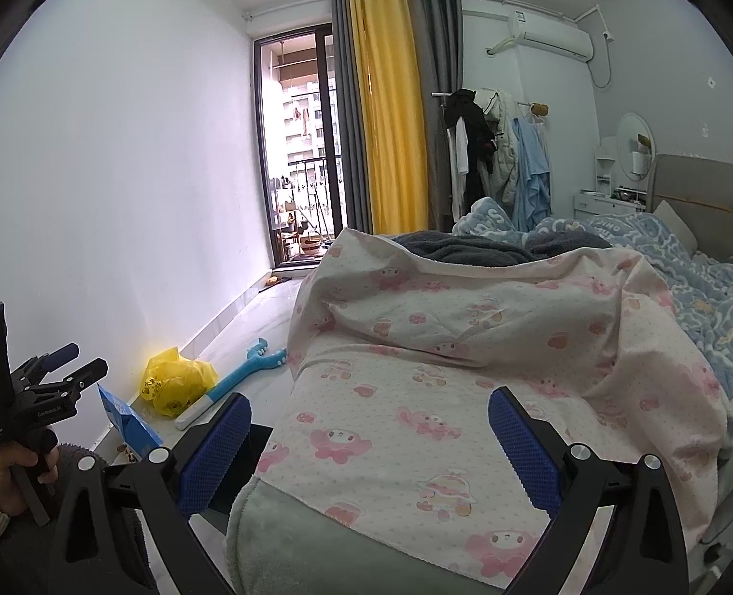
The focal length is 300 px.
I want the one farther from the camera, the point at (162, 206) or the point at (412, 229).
The point at (412, 229)
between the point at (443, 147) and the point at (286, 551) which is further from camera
The point at (443, 147)
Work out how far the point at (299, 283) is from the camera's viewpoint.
235.2 centimetres
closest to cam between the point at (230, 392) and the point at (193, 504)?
The point at (193, 504)
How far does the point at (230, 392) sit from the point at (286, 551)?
104.1 centimetres
